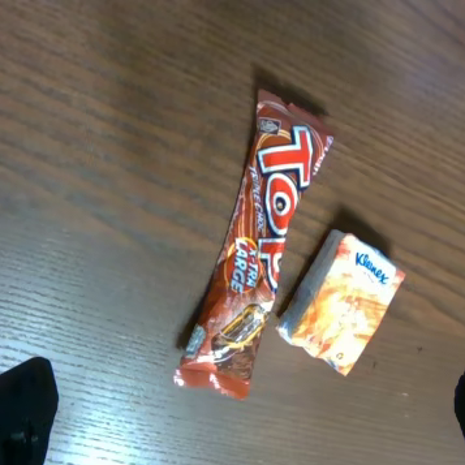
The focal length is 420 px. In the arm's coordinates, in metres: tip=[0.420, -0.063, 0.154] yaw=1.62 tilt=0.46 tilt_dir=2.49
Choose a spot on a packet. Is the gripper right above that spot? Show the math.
Packet: at (292, 142)
Spot straight below the gripper: (166, 263)
Error right in the picture ~ 0.061 m
Error up in the picture ~ 0.069 m
Picture right, in the arm's axes = (cos(yaw), sin(yaw)) = (cos(1.62), sin(1.62)) = (-0.049, 0.999)
Picture up, in the arm's axes = (-sin(yaw), cos(yaw)) = (-0.999, -0.049)
Move = error right * picture right + error up * picture up = 0.061 * (-0.049, 0.999) + 0.069 * (-0.999, -0.049) = (-0.072, 0.058) m
Target = tip + move = (0.420, -0.063) + (-0.072, 0.058) = (0.348, -0.005) m
Distance to move = sqrt((-0.072)**2 + 0.058**2) = 0.092 m
Lined up (within 0.02 m)? 0.092 >= 0.02, so no
